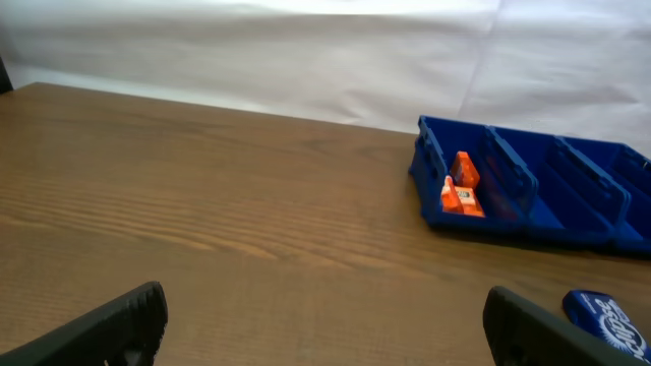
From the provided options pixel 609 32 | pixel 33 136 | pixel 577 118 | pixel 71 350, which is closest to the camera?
pixel 71 350

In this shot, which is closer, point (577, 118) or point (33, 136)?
point (33, 136)

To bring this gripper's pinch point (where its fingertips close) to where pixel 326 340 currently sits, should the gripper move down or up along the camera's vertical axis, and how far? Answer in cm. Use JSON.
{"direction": "down", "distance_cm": 8.7}

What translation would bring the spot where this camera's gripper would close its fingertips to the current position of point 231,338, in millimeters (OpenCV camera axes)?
(-67, 83, 156)

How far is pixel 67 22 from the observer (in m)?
0.555

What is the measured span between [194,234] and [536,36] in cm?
56.8

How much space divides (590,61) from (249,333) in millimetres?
637

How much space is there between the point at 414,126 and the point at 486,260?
0.311 m

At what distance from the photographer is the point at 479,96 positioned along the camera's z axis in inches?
22.12

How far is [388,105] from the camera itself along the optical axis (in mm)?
585

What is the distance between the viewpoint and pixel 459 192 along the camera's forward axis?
41.4cm

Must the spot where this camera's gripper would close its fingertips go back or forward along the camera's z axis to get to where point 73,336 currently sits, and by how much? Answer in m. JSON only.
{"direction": "back", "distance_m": 0.029}

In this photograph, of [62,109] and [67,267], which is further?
[62,109]

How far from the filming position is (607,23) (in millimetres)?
492

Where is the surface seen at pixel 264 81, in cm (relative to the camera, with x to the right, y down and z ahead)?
(-9.4, -18.1, 58.2)

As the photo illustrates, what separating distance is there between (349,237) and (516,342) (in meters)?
0.286

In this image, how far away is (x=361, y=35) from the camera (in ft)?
1.723

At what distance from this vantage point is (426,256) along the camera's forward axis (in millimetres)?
348

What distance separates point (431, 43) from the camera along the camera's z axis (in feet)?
1.709

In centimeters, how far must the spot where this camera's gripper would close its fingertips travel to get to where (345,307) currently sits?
20.4

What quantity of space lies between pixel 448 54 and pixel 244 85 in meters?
0.347

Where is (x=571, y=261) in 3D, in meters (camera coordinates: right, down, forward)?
(0.283, 0.087, 0.366)

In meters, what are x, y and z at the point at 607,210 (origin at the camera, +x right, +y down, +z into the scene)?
(0.322, 0.030, 0.364)

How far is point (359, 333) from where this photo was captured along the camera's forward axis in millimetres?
267

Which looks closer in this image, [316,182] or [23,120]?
[316,182]

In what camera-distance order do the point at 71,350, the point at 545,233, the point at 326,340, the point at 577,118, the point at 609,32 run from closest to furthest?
the point at 71,350
the point at 326,340
the point at 545,233
the point at 609,32
the point at 577,118

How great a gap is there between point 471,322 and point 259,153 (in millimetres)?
344
